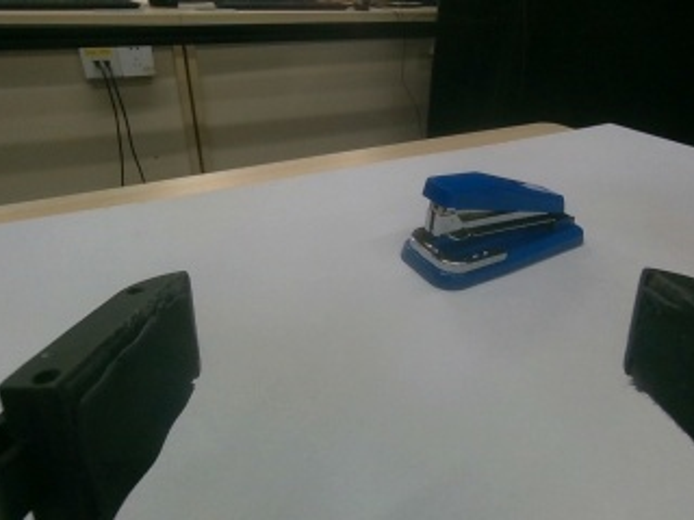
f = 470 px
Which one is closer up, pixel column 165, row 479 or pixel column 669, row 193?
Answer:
pixel column 165, row 479
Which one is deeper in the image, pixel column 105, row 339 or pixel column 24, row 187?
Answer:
pixel column 24, row 187
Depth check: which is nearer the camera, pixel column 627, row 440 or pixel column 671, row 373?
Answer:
pixel column 671, row 373
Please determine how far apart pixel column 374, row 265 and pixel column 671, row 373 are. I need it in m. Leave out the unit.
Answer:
0.243
